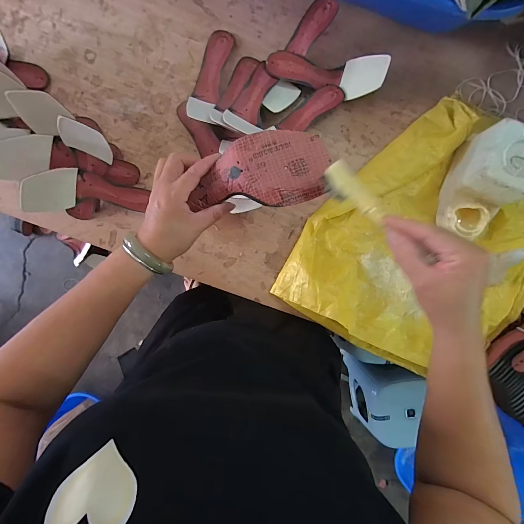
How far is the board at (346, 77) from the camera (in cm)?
60.5
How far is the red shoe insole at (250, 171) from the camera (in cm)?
35.1
